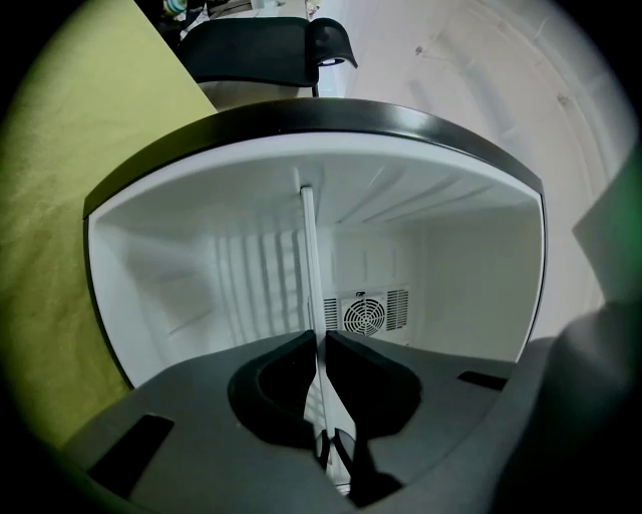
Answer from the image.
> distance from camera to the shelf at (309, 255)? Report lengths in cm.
Approx. 10.0 centimetres.
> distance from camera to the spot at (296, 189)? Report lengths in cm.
Approx. 9.8 centimetres.
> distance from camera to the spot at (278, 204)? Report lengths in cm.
Approx. 11.6 centimetres.
